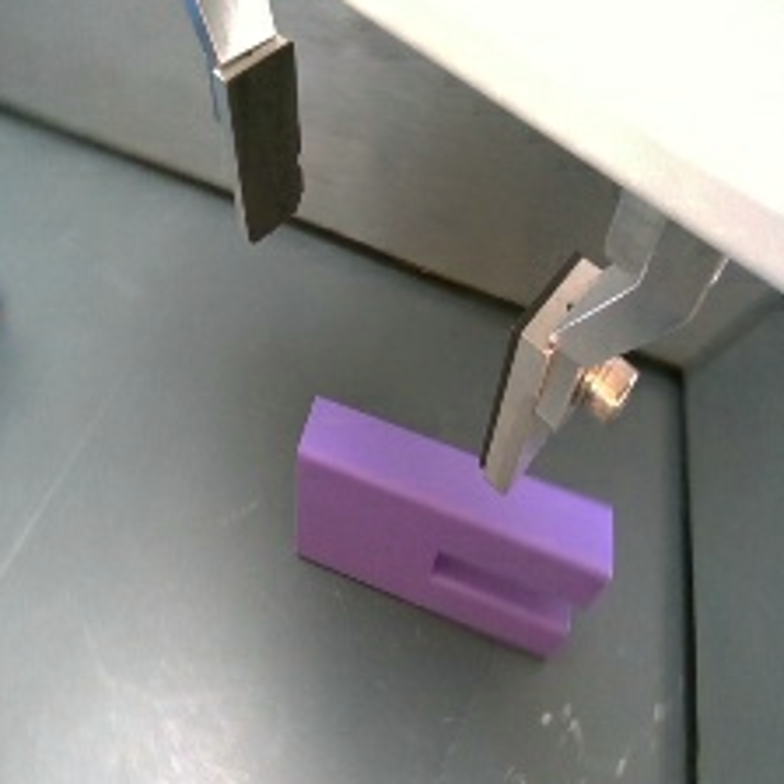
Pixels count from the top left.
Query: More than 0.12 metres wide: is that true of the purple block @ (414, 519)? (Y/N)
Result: N
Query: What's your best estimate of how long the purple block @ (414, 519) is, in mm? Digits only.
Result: 98
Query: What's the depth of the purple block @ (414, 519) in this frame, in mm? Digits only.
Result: 174
